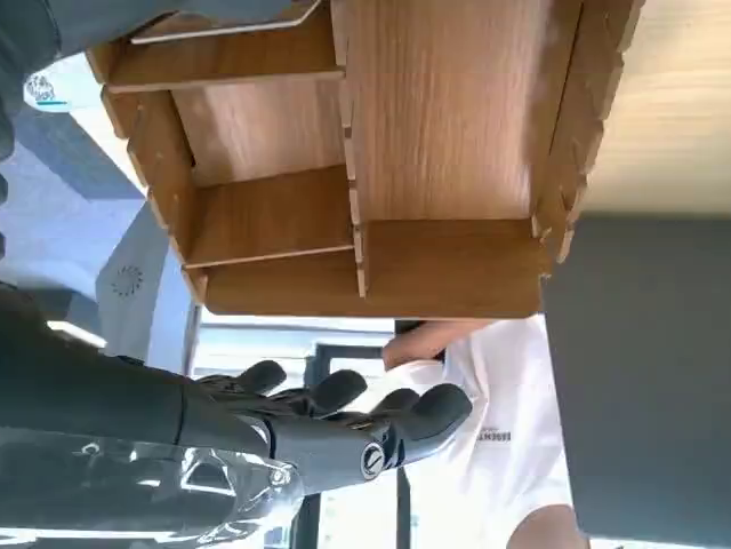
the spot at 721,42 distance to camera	10.7 in
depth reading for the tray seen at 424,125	10.0 in
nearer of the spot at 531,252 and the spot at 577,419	The spot at 531,252
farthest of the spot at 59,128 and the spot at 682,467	The spot at 59,128
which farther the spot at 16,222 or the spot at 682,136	The spot at 16,222
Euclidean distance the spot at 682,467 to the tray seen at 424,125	10.4 in
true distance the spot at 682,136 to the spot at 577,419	7.8 in
